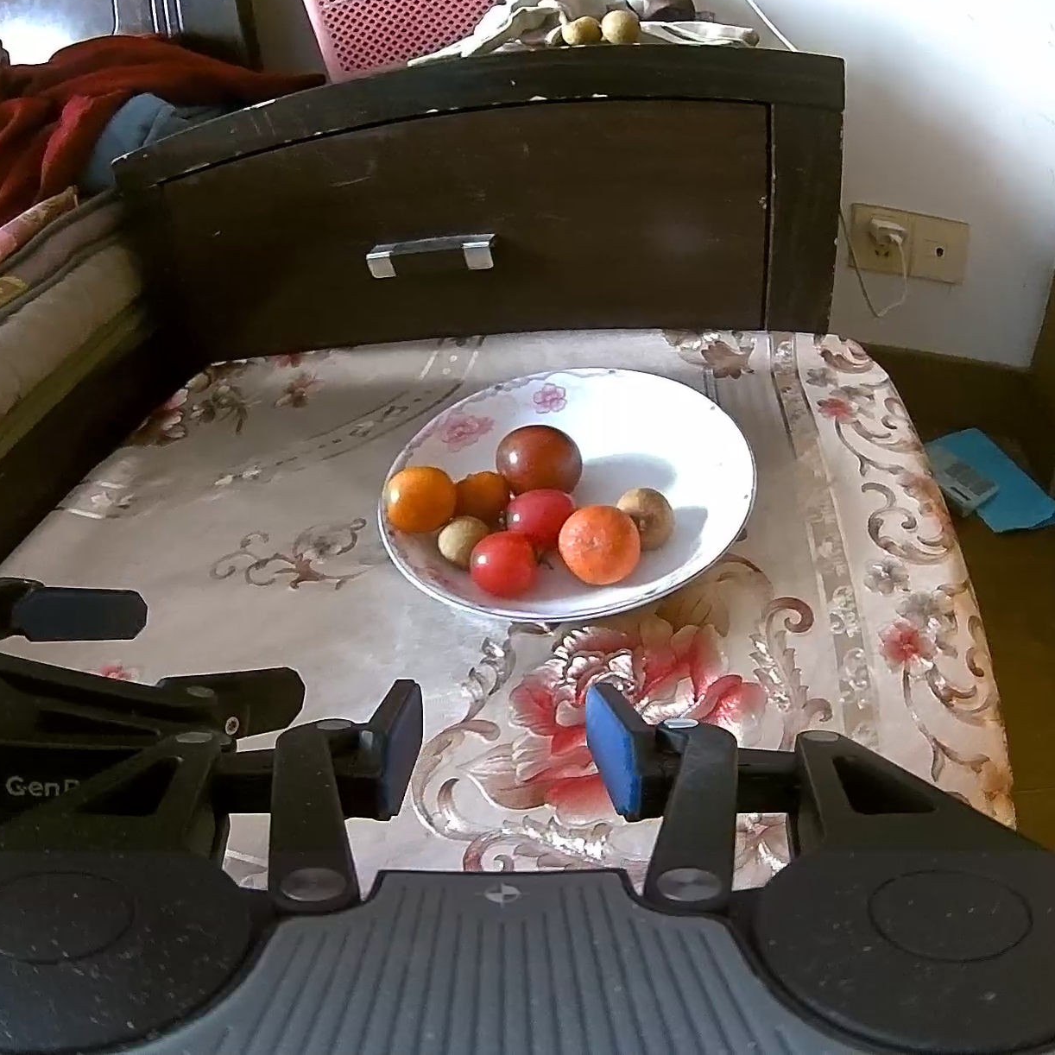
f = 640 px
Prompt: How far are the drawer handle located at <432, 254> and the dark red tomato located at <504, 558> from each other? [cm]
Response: 24.5 cm

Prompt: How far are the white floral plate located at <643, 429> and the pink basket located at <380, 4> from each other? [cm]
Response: 50.6 cm

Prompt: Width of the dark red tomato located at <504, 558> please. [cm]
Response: 2.9 cm

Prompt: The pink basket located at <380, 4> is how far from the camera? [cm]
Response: 44.7 cm

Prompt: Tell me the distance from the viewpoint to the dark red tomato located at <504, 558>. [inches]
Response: 11.0 in

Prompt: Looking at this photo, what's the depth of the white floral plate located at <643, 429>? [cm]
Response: 34.7 cm

